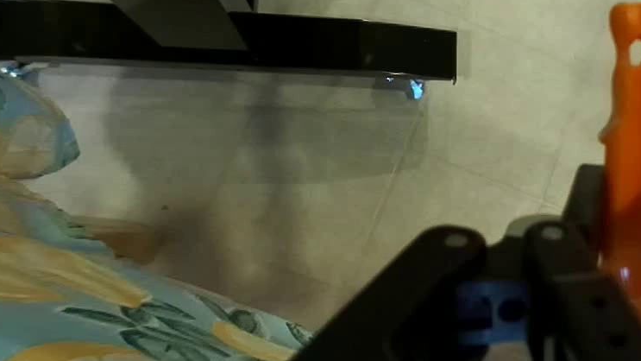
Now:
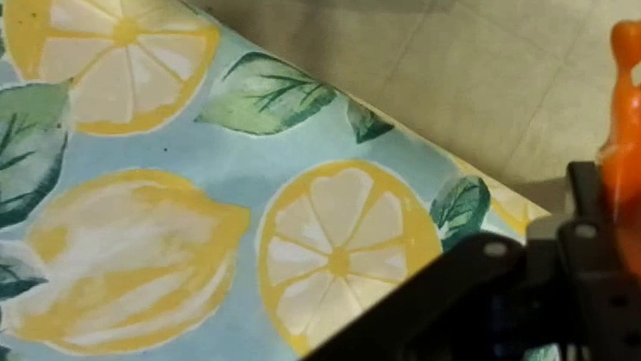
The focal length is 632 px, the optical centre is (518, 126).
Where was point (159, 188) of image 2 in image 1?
out of view
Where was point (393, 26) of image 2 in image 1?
[364, 191]
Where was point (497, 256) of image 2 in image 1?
on the gripper
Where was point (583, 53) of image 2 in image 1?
[561, 186]
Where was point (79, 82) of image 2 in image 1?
out of view
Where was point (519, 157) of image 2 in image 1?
hidden
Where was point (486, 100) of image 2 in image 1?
hidden
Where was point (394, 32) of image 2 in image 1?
[365, 197]
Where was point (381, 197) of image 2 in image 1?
out of view
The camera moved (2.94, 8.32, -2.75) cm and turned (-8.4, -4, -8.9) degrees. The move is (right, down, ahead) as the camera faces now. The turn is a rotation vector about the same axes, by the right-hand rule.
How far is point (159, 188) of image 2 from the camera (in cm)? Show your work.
Match in image 1: out of view, so can't triangulate
Depth by eye ~ 24.3 cm
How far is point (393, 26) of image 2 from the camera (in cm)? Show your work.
Match in image 1: (364, 191)
Lens distortion: small
With the camera's turn undone = (364, 191) rotated by (8.4, 4, 8.9) degrees = (409, 77)
Disparity in y = 77 - 26 = 51 px
Pixels from centre = 77 - 126 = -49 px
Depth = (focal length * move down - pixels from centre * move ahead) / disparity = (632 * 8.32 - (-49) * (-2.75)) / 51 = (5258.24 - 134.75) / 51 = 5123.49 / 51 = 100.5 cm
